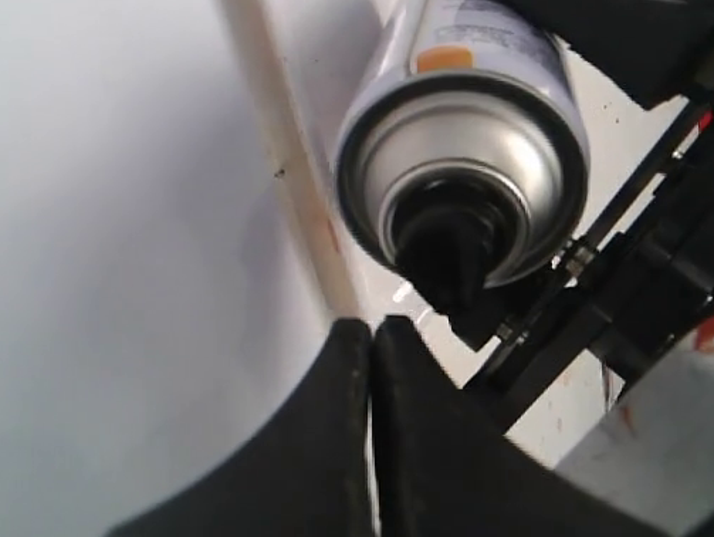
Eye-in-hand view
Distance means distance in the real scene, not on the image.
**Kindly provide the distance between the spot at pixel (345, 178) and the spot at pixel (90, 287). A rough figure will do. Reply in plain English.**
Close to 9 centimeters.

**Of the spot at pixel (84, 279) and the spot at pixel (558, 154), which lies nearer to the camera? Reply in plain English.**
the spot at pixel (558, 154)

**What is the distance between the spot at pixel (84, 279) and the spot at pixel (39, 328), measured point to point? A rough figure will do. Reply in plain English.**
Roughly 2 centimeters.

